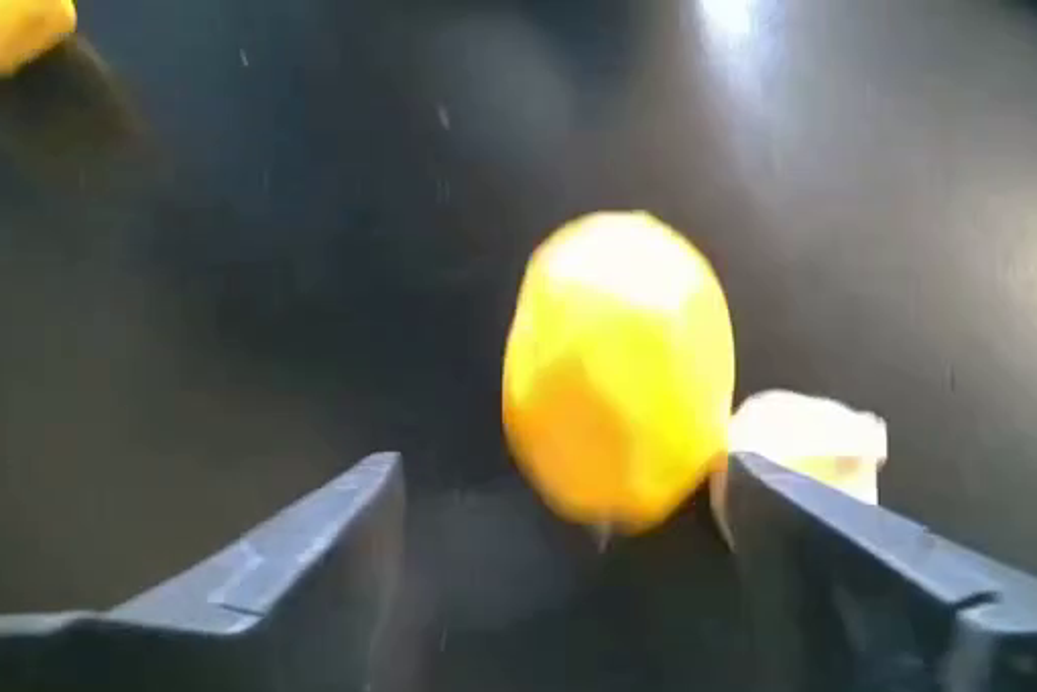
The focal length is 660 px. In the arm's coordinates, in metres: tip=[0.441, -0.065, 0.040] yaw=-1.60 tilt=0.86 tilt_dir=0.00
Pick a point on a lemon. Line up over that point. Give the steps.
Lemon: at (619, 367)
Where the gripper would land: (571, 506)
Offset right in the image ≈ 0.007 m
Offset up in the image ≈ 0.018 m
Image right, in the arm's axes = (cos(yaw), sin(yaw)) = (cos(-1.60), sin(-1.60)) = (-0.029, -1.000)
Image up, in the arm's axes = (-sin(yaw), cos(yaw)) = (1.000, -0.029)
Move = offset right × image right + offset up × image up = 0.007 × (-0.029, -1.000) + 0.018 × (1.000, -0.029) = (0.018, -0.008) m
Target = tip + move = (0.441, -0.065) + (0.018, -0.008) = (0.459, -0.073) m
Length of the move = √(0.018² + (-0.008)²) = 0.01970 m
Lined up before the move (within 0.02 m)? 0.01970 < 0.02, so yes
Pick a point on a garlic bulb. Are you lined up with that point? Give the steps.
Garlic bulb: at (806, 442)
Where the gripper would land: (571, 506)
Offset right in the image ≈ 0.049 m
Offset up in the image ≈ 0.015 m
Image right, in the arm's axes = (cos(yaw), sin(yaw)) = (cos(-1.60), sin(-1.60)) = (-0.029, -1.000)
Image up, in the arm's axes = (-sin(yaw), cos(yaw)) = (1.000, -0.029)
Move = offset right × image right + offset up × image up = 0.049 × (-0.029, -1.000) + 0.015 × (1.000, -0.029) = (0.014, -0.049) m
Target = tip + move = (0.441, -0.065) + (0.014, -0.049) = (0.455, -0.114) m
Length of the move = √(0.014² + (-0.049)²) = 0.051 m
Lined up (within 0.02 m)? 0.051 ≥ 0.02, so no
